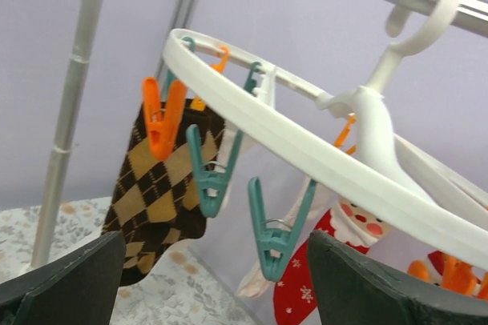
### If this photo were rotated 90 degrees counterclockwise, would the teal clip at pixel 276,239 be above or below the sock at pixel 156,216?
above

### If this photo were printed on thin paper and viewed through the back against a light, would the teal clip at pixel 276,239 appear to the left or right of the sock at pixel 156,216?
left

